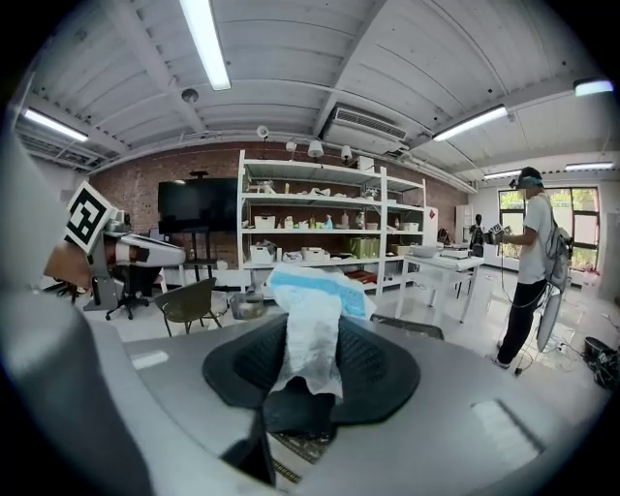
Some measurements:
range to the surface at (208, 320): 134.7 cm.
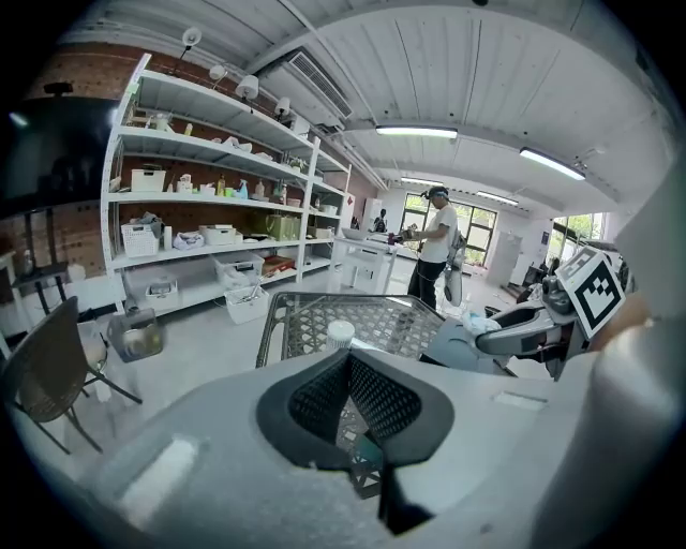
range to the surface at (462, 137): 169.1 cm.
